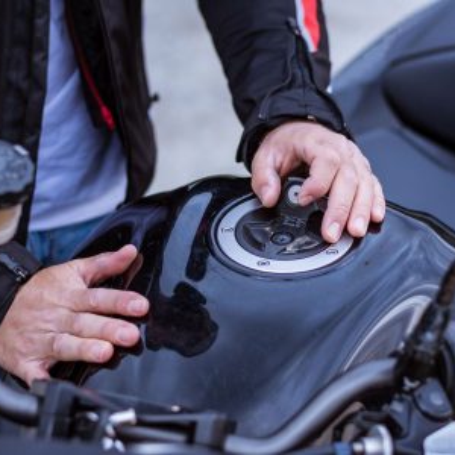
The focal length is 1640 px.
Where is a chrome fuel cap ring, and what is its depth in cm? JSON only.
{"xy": [264, 263], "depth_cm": 139.0}
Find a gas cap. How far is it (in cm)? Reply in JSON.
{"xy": [278, 234], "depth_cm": 144.1}
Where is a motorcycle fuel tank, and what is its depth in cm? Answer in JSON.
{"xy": [275, 301], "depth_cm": 134.6}
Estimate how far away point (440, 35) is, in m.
2.01
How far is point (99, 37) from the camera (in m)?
1.78
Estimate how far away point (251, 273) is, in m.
1.38
